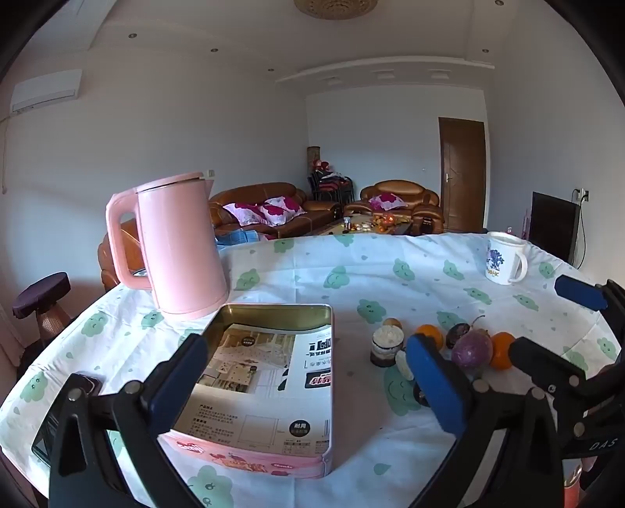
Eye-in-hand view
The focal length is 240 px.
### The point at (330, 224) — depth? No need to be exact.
Estimated at 11ft.

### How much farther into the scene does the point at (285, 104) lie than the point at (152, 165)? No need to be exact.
Around 6ft, I think.

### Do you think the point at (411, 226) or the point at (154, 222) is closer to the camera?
the point at (154, 222)

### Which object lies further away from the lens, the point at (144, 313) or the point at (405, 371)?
The farther one is the point at (144, 313).

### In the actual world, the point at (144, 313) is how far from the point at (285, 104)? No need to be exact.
15ft

